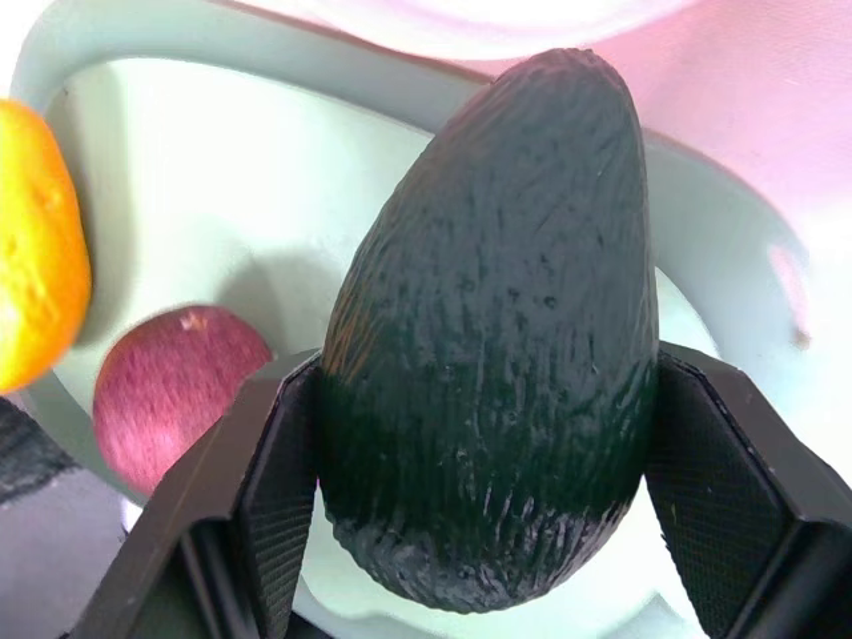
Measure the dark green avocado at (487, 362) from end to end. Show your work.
Physical size ≈ 8.3 cm
Edge pixels: (487, 87), (487, 610)
Size in the image = 610 - 87 = 523 px
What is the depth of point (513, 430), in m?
0.07
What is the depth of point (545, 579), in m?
0.08
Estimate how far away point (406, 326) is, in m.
0.07
